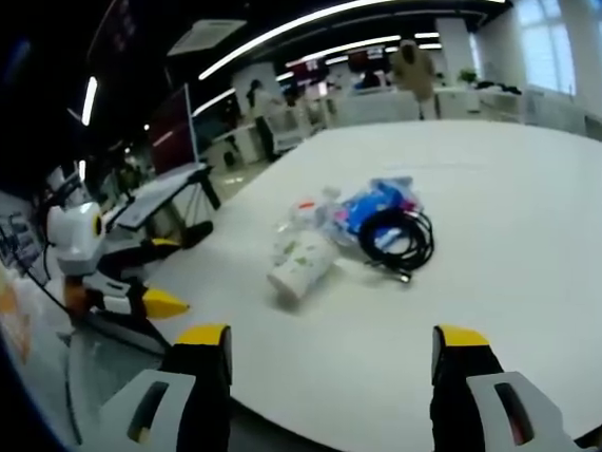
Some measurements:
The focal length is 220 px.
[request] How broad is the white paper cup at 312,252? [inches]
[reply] 2.2 in
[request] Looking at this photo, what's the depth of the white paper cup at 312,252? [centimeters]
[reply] 27.5 cm
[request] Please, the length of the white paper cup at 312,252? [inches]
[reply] 3.6 in
